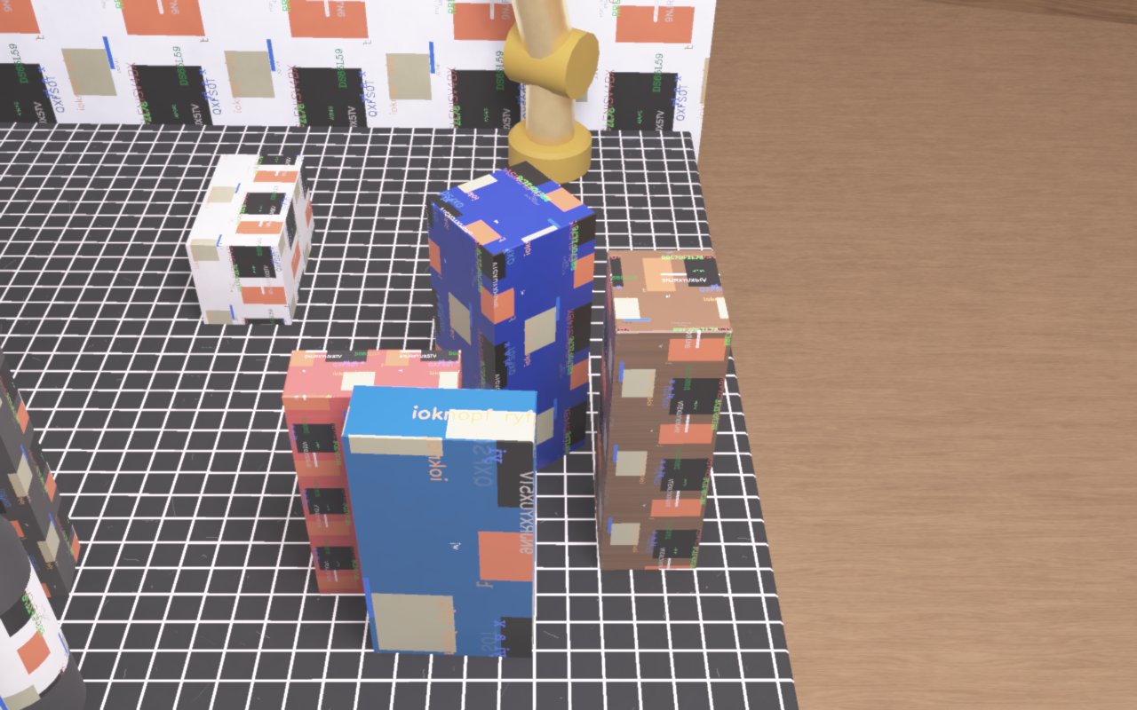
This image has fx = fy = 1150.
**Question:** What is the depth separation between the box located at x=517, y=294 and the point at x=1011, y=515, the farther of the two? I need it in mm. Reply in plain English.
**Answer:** Close to 1324 mm.

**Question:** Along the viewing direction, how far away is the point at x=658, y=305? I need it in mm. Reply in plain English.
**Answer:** The camera is 639 mm from the point at x=658, y=305.

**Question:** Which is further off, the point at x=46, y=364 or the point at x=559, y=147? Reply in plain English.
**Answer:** The farther one is the point at x=559, y=147.

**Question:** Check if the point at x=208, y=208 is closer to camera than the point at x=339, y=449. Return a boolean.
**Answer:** false

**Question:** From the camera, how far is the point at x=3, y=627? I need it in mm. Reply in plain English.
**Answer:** 588 mm.

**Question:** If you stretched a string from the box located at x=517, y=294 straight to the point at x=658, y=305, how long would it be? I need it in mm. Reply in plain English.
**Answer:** Best guess: 104 mm.

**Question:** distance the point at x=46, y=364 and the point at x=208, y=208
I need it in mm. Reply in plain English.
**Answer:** My estimate is 173 mm.

